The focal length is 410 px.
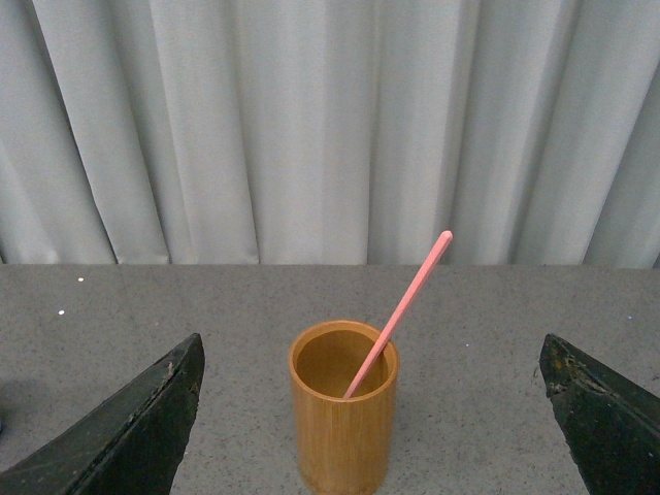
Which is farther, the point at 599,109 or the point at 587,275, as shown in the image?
the point at 587,275

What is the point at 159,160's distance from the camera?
22.53 inches

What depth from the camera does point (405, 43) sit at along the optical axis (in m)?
0.509

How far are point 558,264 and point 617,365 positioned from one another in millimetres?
226

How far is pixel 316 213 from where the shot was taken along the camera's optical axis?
59.2 cm

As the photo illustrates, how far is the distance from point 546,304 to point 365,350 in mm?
341

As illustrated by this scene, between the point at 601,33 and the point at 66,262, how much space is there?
81.7 cm

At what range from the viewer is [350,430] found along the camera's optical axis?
283 millimetres

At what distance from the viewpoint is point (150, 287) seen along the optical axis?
585 millimetres

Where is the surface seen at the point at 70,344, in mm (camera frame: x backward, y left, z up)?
(-490, 313, -111)

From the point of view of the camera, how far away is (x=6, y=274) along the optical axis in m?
0.611

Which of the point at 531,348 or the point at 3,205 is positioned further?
the point at 3,205

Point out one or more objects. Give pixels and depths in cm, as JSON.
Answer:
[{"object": "holder", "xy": [344, 438], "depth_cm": 28.7}, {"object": "chopstick", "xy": [397, 315], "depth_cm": 30.3}]

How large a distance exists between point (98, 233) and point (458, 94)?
54.8 centimetres

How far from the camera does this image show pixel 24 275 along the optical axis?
611mm

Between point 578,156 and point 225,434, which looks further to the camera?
point 578,156

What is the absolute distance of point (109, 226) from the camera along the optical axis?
593 mm

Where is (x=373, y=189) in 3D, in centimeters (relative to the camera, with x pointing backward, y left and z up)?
(-61.2, -6.4, 9.4)
